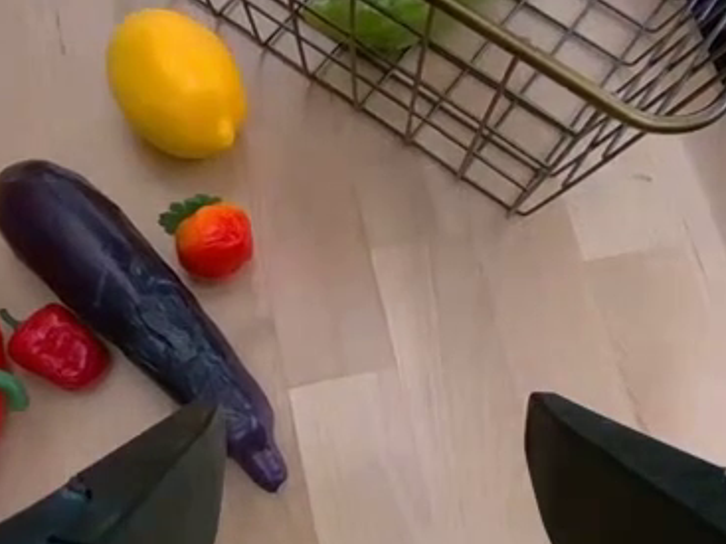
(1) To bring the yellow lemon located at (177,82) toward the small red chili located at (56,347), should the gripper drag it leftward in the image?
Solution: Yes.
(2) In pixel coordinates where y counts downward from the top row, which of the yellow lemon located at (177,82) or the purple eggplant located at (129,307) has the smaller y value?
Solution: The yellow lemon.
(3) If you're looking at the small strawberry located at (208,238) in the image and want to look at the small red chili located at (56,347) next, which way do you shift your gaze, left or right?
Solution: Left.
